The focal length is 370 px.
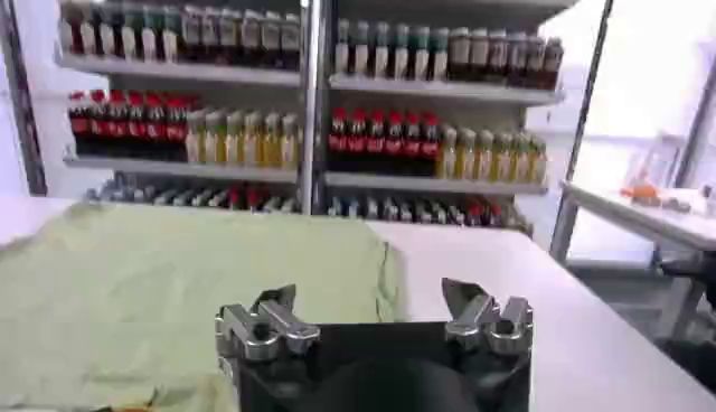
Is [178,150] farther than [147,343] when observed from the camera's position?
Yes

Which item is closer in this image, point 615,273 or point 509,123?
point 509,123

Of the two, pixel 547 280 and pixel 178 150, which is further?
pixel 178 150

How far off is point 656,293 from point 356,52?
2.250 metres

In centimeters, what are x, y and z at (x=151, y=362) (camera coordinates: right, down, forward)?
(-18.7, 13.1, 32.5)

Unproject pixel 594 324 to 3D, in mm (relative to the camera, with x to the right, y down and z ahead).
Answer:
(280, 133, 443)

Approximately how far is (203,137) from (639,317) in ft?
5.752

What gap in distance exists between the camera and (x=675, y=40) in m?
1.913

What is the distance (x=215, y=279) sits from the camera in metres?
0.476

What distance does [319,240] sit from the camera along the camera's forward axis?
2.068ft

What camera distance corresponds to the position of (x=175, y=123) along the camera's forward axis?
139.6cm

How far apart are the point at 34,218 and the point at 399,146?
1.107 metres

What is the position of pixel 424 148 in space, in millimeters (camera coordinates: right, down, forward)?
(240, -251, 1436)

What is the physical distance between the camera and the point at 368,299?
0.459 metres

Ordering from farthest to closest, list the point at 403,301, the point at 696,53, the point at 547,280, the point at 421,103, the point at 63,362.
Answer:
the point at 696,53
the point at 421,103
the point at 547,280
the point at 403,301
the point at 63,362

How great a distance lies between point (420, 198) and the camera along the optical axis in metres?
1.690

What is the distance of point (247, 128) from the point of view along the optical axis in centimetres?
141.0

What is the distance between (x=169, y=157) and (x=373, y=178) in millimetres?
793

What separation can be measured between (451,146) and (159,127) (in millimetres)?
1115

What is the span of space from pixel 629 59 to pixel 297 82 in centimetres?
176.7

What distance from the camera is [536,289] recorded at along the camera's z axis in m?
0.519

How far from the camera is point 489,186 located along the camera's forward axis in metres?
1.447

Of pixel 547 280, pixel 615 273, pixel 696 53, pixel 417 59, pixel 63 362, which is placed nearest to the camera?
pixel 63 362
